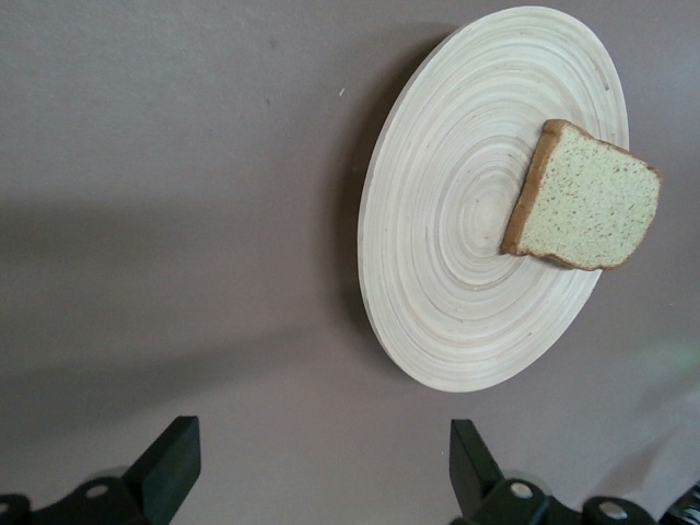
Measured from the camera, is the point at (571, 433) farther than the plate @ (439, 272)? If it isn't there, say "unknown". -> yep
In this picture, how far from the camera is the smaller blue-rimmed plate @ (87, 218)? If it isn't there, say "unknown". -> unknown
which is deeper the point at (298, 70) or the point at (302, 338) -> the point at (302, 338)
